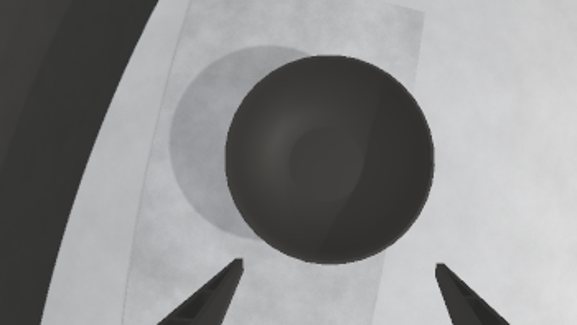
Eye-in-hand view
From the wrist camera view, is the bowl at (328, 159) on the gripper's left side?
Yes
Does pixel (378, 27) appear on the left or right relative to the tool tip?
It's right for pixel (378, 27).
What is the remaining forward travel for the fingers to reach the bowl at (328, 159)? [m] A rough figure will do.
0.30 metres from the fingertips.
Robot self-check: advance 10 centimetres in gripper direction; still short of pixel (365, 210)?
Yes
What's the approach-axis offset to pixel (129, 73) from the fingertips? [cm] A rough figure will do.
31 centimetres ahead.
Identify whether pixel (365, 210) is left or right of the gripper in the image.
Going by the photo, right.
